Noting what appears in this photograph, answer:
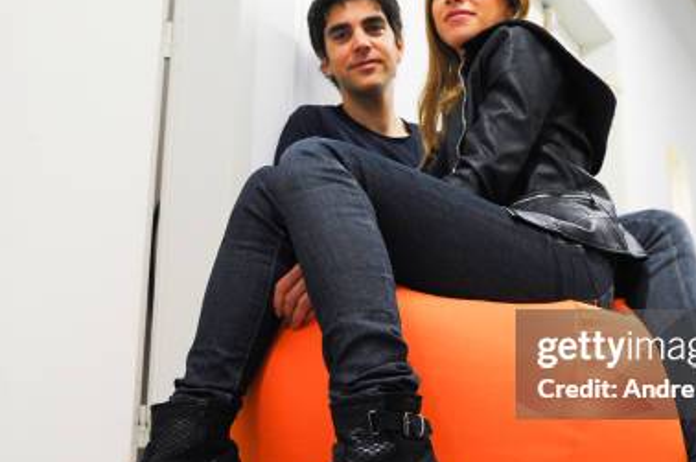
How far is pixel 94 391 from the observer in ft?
6.51

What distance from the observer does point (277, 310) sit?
1.31 m

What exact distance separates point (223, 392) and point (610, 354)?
0.60 m

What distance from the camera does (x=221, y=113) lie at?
1931mm

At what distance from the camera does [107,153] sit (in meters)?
2.08

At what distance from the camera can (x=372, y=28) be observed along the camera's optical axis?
2.05 metres

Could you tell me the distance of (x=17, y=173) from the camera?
84.5 inches

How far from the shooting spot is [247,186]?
1.32 meters

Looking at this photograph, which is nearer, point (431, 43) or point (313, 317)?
point (313, 317)

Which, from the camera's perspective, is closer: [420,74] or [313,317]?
[313,317]

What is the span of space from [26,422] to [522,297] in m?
1.24

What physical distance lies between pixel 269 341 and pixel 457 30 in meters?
0.81

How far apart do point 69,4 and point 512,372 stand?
1.51 metres

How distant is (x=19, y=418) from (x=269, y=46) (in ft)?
3.31

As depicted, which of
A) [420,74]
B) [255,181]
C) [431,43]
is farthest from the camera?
[420,74]

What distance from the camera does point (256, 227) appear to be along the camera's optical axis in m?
1.29

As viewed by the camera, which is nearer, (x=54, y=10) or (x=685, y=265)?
(x=685, y=265)

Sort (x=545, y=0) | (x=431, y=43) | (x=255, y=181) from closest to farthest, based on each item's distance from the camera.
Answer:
(x=255, y=181), (x=431, y=43), (x=545, y=0)

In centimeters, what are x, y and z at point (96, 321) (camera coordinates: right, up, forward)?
(-56, -20, 202)

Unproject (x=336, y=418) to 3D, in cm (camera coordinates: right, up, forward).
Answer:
(-1, -23, 109)

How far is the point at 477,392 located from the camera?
50.0 inches

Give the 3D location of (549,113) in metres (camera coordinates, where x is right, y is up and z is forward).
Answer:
(0.35, 0.21, 1.51)

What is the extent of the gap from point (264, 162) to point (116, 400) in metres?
0.62
